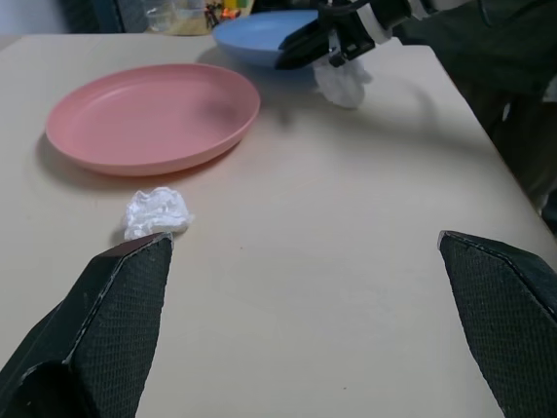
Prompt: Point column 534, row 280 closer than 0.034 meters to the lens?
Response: No.

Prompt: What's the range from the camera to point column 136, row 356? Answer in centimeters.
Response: About 7.5 centimeters.

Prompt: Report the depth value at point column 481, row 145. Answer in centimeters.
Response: Estimated at 35.9 centimeters.

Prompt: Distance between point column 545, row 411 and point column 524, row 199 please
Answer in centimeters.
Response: 28.6 centimeters

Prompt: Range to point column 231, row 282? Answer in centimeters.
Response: About 23.8 centimeters from the camera.

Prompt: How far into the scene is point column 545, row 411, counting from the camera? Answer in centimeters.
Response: 6.3 centimeters from the camera.

